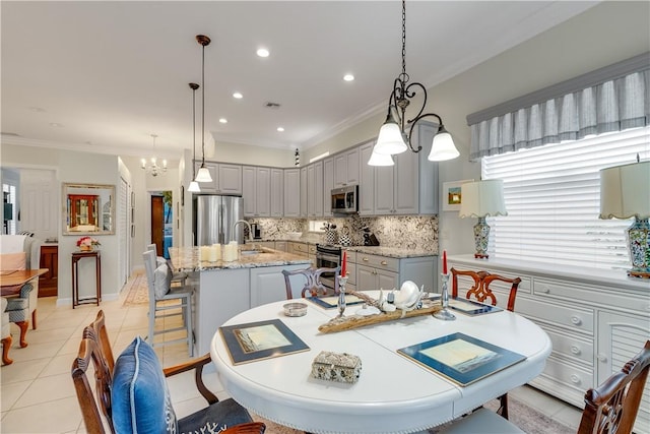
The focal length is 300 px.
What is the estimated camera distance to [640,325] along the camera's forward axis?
67.8 inches

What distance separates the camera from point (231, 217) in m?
5.68

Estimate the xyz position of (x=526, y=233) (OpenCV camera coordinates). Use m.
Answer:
(1.91, 0.15, 2.86)

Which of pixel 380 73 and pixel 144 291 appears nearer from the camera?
pixel 380 73

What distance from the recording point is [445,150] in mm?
1766

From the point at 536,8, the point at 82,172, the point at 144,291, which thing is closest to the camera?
the point at 536,8

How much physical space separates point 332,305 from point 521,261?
1898 mm

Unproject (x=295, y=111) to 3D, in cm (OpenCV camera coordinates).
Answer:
(-48, -171, 488)

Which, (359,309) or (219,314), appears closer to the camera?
(359,309)

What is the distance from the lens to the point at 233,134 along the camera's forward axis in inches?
241

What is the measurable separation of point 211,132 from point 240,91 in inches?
83.4

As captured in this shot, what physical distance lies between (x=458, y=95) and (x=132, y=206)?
293 inches

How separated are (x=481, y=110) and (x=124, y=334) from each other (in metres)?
4.63

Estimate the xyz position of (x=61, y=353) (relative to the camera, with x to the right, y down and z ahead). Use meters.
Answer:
(-2.61, 1.35, 2.98)

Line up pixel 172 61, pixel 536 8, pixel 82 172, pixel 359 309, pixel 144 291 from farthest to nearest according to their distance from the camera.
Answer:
pixel 144 291, pixel 82 172, pixel 172 61, pixel 536 8, pixel 359 309

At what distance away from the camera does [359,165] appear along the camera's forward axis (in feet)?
14.8

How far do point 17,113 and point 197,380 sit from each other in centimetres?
607

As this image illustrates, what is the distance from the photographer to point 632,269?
1869 mm

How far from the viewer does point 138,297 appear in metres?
5.14

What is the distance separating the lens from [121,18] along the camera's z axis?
2625 mm

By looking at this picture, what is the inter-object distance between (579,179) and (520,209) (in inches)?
21.3

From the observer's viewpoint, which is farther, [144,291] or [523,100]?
[144,291]

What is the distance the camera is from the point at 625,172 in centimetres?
178
